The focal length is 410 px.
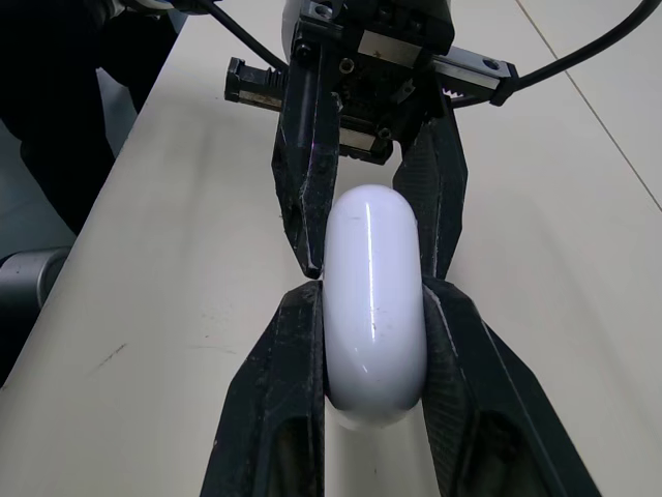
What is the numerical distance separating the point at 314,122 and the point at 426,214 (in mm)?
42

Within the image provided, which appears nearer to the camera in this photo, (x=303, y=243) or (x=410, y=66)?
(x=303, y=243)

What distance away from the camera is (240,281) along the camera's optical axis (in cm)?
22.0

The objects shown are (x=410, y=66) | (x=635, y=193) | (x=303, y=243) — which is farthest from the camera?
(x=635, y=193)

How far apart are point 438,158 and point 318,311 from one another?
0.243ft

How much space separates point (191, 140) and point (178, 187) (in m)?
0.047

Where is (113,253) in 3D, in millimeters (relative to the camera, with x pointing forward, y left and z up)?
(225, 123, -1)

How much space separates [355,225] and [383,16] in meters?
0.078

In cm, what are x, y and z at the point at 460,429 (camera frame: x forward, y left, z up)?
(6.2, -2.0, -2.8)

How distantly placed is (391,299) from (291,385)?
0.025m

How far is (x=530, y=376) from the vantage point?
6.4cm

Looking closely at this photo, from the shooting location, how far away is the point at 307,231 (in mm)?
102

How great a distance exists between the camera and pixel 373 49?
0.133 metres

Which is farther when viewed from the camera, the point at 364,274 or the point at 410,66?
the point at 410,66

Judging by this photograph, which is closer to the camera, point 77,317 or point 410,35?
point 410,35

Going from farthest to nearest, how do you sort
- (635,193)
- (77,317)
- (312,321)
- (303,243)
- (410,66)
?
(635,193) > (77,317) > (410,66) > (303,243) > (312,321)

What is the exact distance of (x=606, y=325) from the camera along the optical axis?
0.738ft

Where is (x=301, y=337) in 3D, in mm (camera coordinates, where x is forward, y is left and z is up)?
(69, 5, -15)

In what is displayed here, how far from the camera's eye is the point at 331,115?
4.75 inches

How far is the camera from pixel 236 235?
23.8 centimetres

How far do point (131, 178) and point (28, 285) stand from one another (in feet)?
0.278

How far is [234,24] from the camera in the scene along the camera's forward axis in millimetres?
180

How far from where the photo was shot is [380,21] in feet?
0.407
